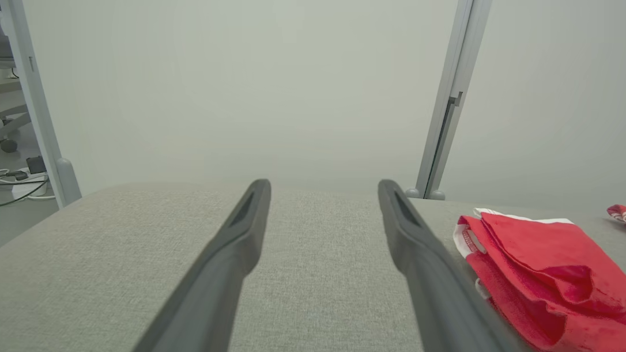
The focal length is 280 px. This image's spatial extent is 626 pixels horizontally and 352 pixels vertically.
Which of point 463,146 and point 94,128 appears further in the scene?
point 94,128

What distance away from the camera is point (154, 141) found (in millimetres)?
783

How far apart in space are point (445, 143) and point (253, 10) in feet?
1.823

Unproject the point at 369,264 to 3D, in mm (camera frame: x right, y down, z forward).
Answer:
(61, 95, 300)

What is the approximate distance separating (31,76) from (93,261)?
0.761m

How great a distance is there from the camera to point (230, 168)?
79.5 centimetres

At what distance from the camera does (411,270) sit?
0.241 ft

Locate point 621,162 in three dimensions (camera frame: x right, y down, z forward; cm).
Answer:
(81.8, -3.4, 66.4)

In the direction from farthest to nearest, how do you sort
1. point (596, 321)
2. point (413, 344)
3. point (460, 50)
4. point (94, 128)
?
point (94, 128) → point (460, 50) → point (413, 344) → point (596, 321)

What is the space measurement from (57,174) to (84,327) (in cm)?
89.5

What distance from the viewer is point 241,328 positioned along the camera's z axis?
234 mm

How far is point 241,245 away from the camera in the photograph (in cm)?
7.7

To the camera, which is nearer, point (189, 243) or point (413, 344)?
point (413, 344)

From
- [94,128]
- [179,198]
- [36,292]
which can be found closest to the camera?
[36,292]

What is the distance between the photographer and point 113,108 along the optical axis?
0.753m

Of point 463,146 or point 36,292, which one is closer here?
point 36,292

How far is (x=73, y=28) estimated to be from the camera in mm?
671

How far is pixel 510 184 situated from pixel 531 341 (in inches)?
26.49

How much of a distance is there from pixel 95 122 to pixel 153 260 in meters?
0.675

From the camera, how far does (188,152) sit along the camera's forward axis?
0.787 metres

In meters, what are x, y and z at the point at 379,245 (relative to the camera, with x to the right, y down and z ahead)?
(0.078, 0.082, 0.331)

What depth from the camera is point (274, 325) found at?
23.7 cm

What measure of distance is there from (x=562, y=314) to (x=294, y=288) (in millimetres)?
207
